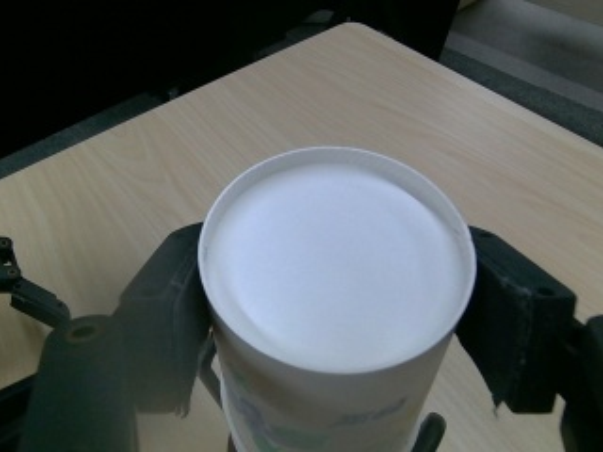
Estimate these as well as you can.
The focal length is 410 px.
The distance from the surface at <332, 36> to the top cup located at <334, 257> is 52.4 centimetres.
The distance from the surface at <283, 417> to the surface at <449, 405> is 21.7 centimetres.
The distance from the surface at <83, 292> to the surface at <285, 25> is 144.4 centimetres.
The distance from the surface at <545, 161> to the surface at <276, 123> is 26.5 centimetres.
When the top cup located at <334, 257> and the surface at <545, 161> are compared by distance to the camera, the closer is the top cup located at <334, 257>.
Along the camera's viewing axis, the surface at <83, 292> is 32.0 centimetres out.
